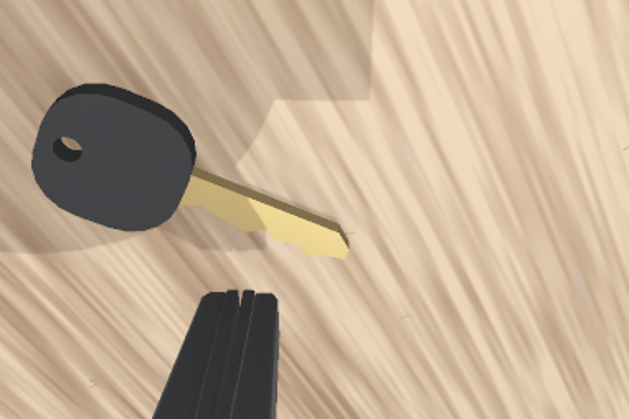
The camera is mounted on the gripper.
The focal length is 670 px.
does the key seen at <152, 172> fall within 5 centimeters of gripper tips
Yes

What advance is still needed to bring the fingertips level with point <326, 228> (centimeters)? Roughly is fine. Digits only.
1

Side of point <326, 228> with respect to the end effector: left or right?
right

